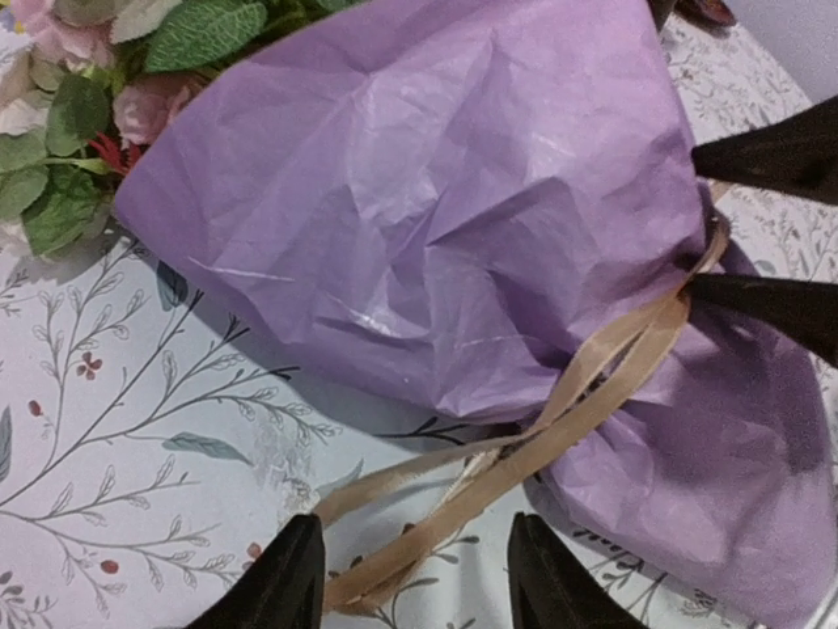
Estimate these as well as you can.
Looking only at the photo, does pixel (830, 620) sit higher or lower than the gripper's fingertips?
lower
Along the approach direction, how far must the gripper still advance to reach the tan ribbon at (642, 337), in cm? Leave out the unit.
4.2
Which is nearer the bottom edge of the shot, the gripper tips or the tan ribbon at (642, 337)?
the gripper tips
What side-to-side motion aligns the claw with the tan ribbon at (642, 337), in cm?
6.6 right
